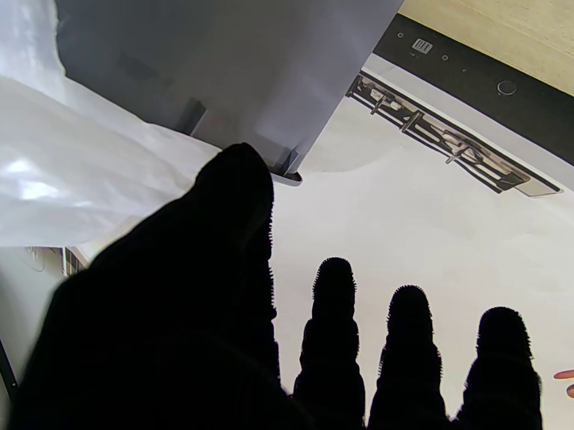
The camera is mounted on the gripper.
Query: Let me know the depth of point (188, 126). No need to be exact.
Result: 16 centimetres
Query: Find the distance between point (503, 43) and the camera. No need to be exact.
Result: 39 centimetres
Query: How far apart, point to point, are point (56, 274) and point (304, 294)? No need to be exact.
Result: 58 centimetres
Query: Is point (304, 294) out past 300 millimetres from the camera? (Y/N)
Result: Y
